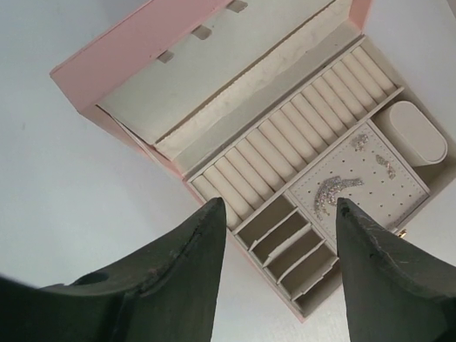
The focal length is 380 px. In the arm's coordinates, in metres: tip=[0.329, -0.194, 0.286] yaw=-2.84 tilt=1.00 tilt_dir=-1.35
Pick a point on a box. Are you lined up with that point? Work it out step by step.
Box: pixel (239, 81)
Spot straight below the gripper: (254, 205)
Gap right in the image: about -0.016 m
Gap up in the image: about 0.101 m
Image right, in the arm's axes = (cos(yaw), sin(yaw)) = (cos(-2.84), sin(-2.84)) = (-0.955, -0.297)
Image up, in the arm's axes = (-sin(yaw), cos(yaw)) = (0.297, -0.955)
Move = gap right * image right + gap up * image up = -0.016 * (-0.955, -0.297) + 0.101 * (0.297, -0.955) = (0.045, -0.092) m
New position = tip + move = (0.329, -0.194) + (0.045, -0.092) = (0.374, -0.286) m
Length of the move = sqrt(0.045^2 + (-0.092)^2) = 0.102 m
Lined up (within 0.02 m)? 0.102 >= 0.02, so no
